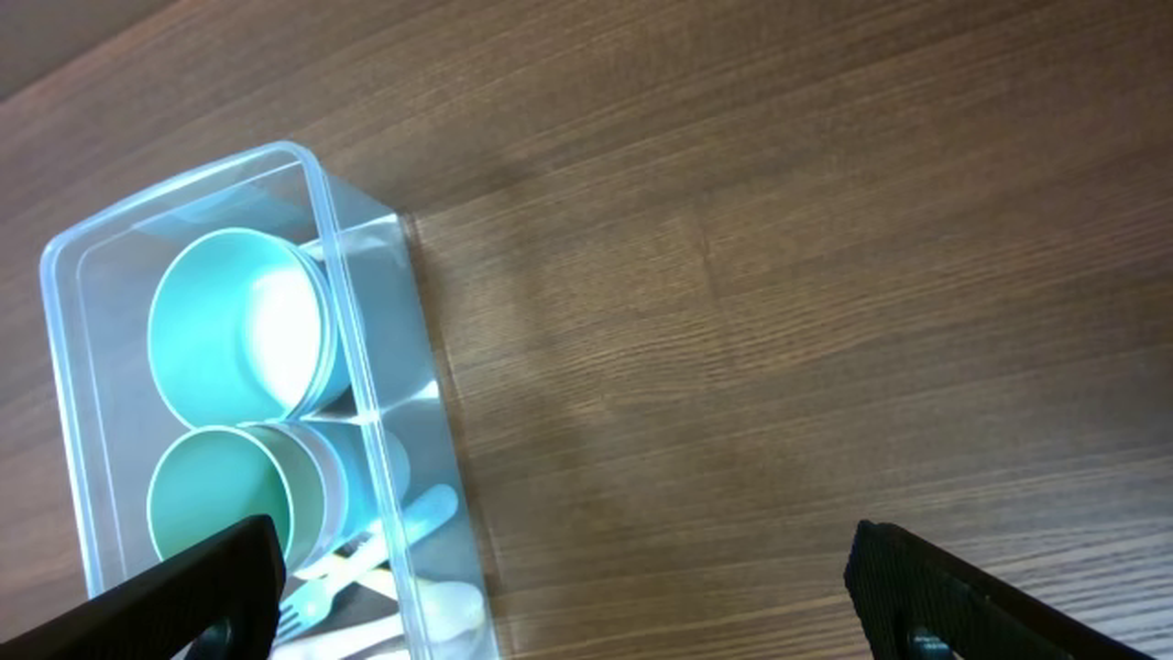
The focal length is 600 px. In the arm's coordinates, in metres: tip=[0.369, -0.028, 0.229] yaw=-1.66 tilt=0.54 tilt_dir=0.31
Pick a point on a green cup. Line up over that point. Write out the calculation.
Green cup: pixel (233, 473)
Where the gripper would land: (682, 417)
Gap right in the image ≈ -0.210 m
Gap up in the image ≈ -0.026 m
Image right, in the arm's axes = (cos(yaw), sin(yaw)) = (cos(-1.66), sin(-1.66)) = (-0.089, -0.996)
Image up, in the arm's axes = (-sin(yaw), cos(yaw)) = (0.996, -0.089)
Move = gap right × image right + gap up × image up = -0.210 × (-0.089, -0.996) + (-0.026) × (0.996, -0.089) = (-0.007, 0.211) m
Target = tip + move = (0.369, -0.028) + (-0.007, 0.211) = (0.362, 0.183) m
Distance to move = √((-0.007)² + 0.211²) = 0.211 m
Lined up already (within 0.02 m)? 0.211 ≥ 0.02, so no
